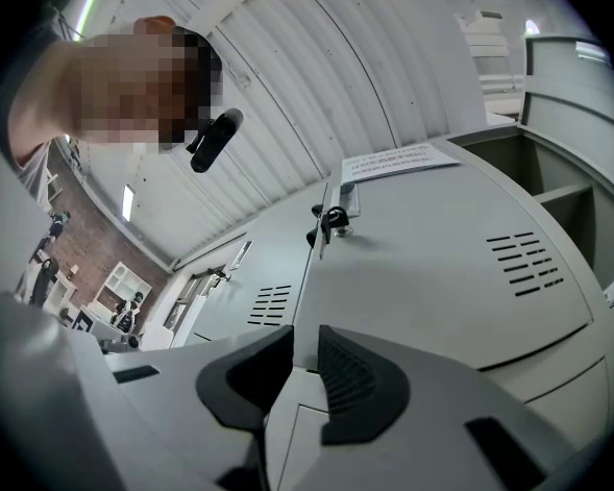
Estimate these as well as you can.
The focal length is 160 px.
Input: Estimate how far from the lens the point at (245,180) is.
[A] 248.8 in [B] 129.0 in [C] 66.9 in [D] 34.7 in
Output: C
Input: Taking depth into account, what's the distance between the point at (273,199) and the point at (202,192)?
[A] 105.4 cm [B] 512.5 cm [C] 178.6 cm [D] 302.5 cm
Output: A
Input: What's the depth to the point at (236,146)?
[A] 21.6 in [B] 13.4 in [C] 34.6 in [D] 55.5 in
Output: D
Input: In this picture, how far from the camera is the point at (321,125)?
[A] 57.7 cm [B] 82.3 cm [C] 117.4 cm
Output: C
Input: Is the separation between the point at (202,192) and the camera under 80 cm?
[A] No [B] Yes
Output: A
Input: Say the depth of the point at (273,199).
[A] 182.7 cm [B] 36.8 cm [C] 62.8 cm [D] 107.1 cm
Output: A
